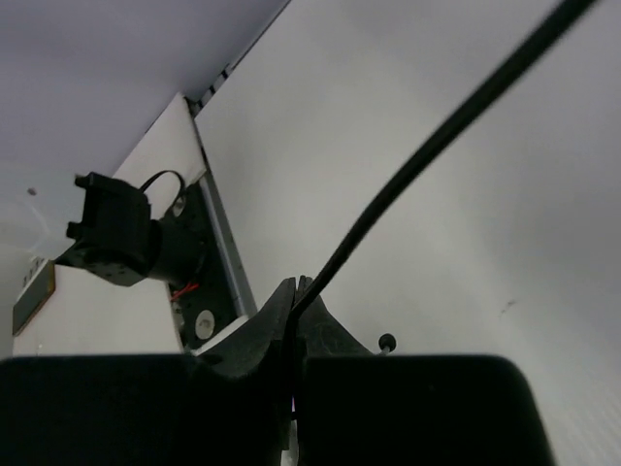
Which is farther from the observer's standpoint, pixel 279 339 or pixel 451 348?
pixel 451 348

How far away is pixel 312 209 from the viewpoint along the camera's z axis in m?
0.351

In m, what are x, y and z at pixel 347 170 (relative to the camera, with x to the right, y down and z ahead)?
(0.031, -0.057, 0.336)

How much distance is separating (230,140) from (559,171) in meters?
0.353

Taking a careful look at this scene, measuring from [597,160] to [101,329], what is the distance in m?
0.609

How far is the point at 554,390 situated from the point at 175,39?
1.891 ft

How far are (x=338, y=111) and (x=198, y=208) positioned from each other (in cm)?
20.3

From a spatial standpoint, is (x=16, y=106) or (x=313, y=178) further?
(x=16, y=106)

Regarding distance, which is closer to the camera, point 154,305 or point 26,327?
point 154,305

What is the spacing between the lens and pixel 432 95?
30.0cm

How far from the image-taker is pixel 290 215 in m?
0.368

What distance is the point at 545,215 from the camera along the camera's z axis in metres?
0.229

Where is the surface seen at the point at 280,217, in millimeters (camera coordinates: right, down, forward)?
(-31, -17, 375)

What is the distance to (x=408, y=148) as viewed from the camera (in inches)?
11.89

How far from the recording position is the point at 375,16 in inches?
14.24

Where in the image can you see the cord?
[437,146]

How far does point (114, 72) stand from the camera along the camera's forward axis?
534 mm

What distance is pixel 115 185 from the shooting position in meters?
0.338

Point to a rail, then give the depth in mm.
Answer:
(221, 243), 418 mm
